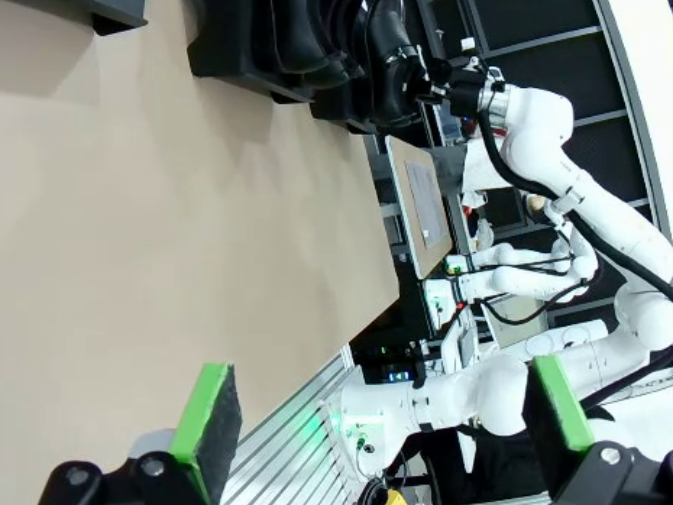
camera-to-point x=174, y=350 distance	17.6 in
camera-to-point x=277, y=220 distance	27.6 in
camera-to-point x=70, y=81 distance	14.8 in
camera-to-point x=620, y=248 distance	32.2 in
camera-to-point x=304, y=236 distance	30.7 in
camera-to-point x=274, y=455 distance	31.9 in
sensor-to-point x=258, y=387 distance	22.3 in
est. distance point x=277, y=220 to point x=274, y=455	15.3 in
